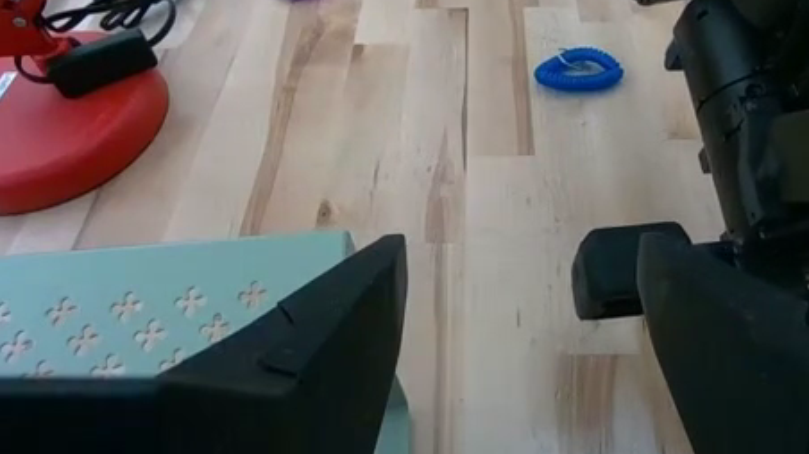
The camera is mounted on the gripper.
Is the red desk lamp to the gripper's left or to its right? Answer: left
